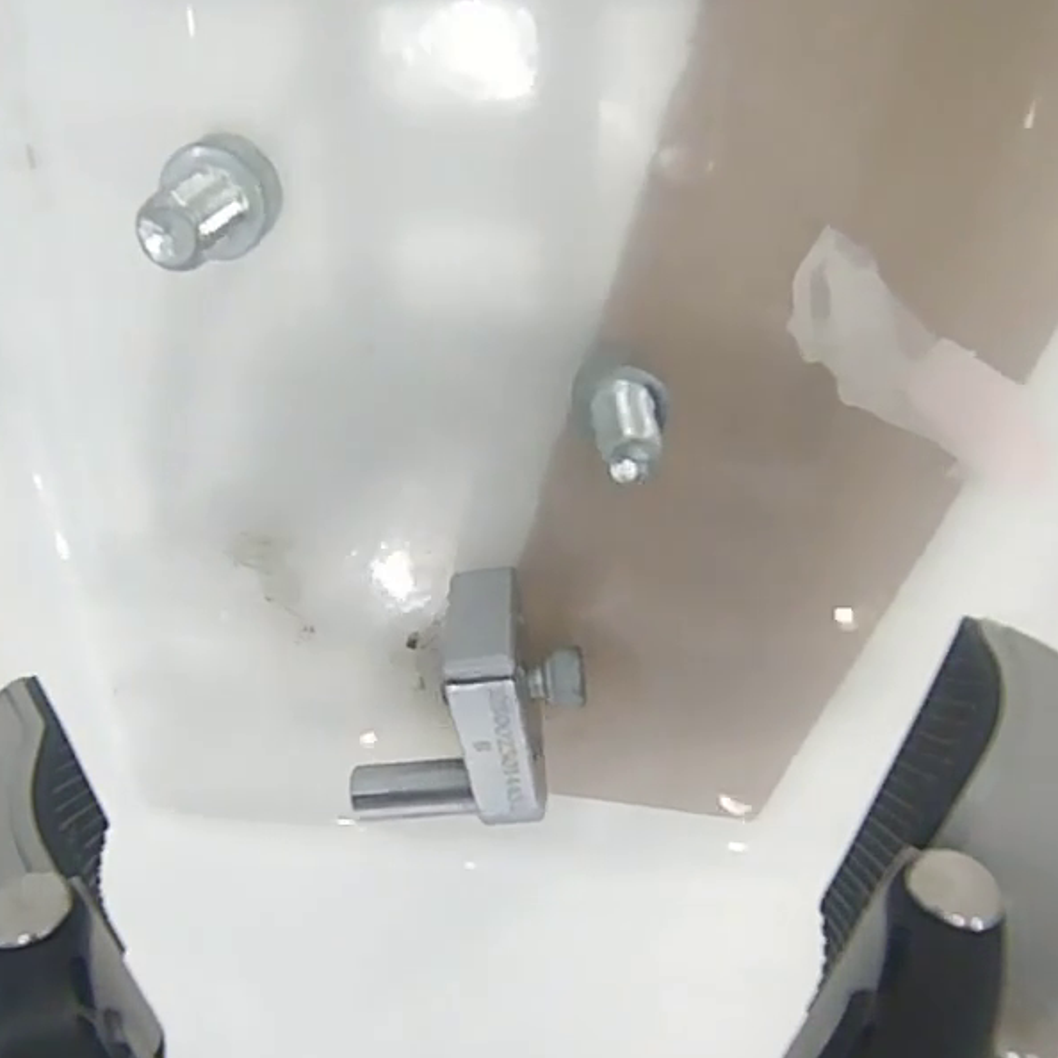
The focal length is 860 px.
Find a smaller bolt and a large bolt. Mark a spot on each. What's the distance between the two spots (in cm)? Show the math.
Smaller bolt: pixel (618, 417), depth ≈ 11.2 cm
Large bolt: pixel (207, 196), depth ≈ 9.8 cm
Offset across the image ≈ 5.5 cm
Depth offset = 11.2 − 9.8 = 1.4 cm
Straight-line distance = √(offset across the image² + depth offset²) = √(5.5² + 1.4²) = 5.7 cm
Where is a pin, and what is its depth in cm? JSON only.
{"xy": [485, 738], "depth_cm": 12.7}
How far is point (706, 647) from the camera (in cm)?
15.0
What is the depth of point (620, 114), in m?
0.099
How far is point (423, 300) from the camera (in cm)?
11.2
